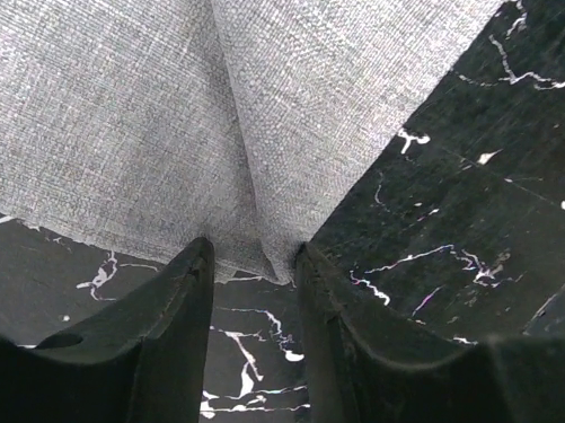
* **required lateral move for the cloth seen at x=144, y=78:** left
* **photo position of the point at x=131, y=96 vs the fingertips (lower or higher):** higher
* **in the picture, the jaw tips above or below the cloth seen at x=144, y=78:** below
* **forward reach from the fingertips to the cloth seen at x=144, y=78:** 15 mm
